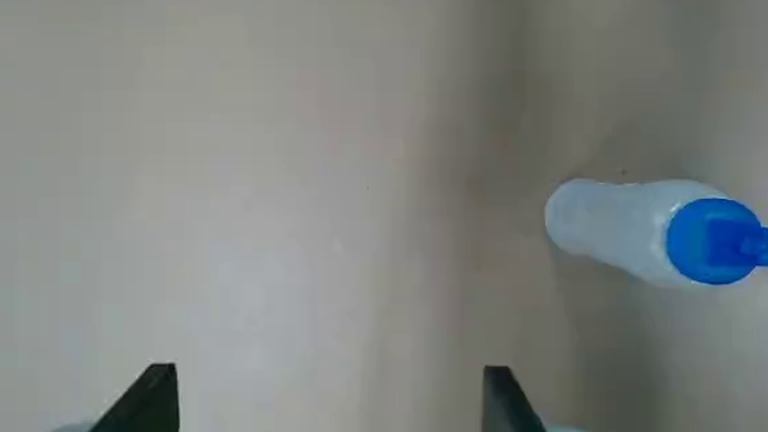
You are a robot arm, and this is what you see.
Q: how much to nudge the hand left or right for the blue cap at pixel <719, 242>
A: About 25.5 cm right.
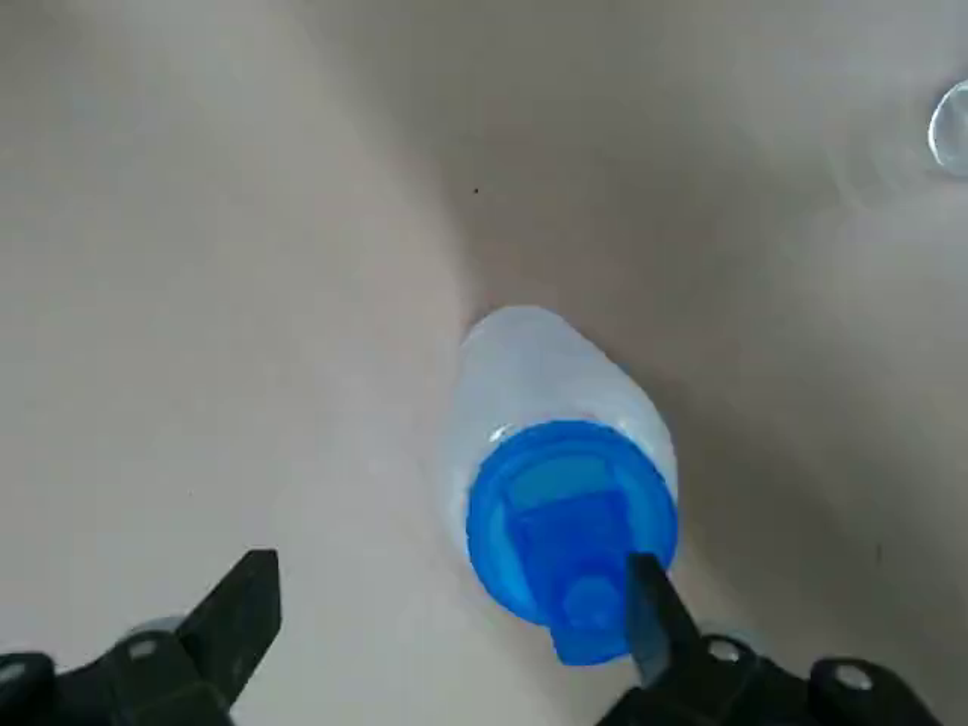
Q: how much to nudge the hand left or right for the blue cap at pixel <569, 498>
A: About 3.1 cm right.
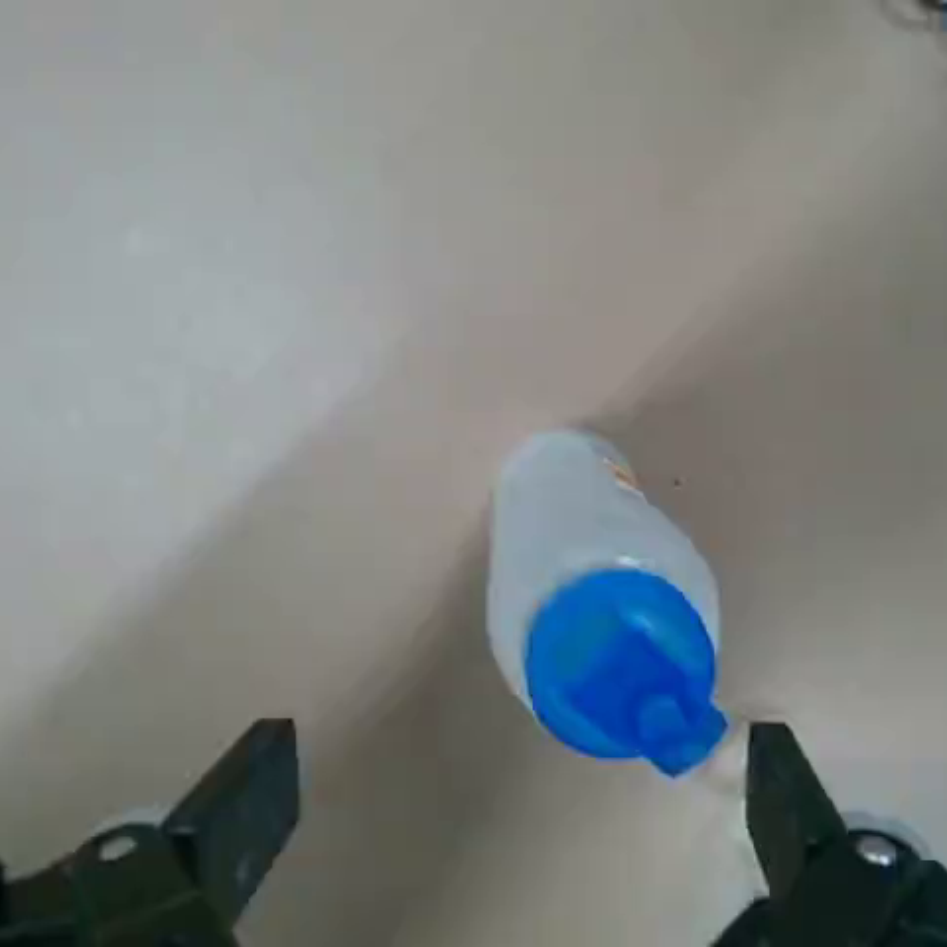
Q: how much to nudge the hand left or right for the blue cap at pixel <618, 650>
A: About 2.3 cm right.
